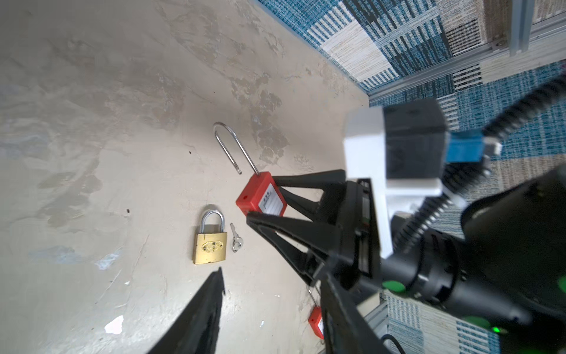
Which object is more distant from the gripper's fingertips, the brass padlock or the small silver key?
the small silver key
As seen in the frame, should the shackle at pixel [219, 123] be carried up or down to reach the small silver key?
down
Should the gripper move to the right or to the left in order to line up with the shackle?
left
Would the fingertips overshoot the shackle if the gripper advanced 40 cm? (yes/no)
yes
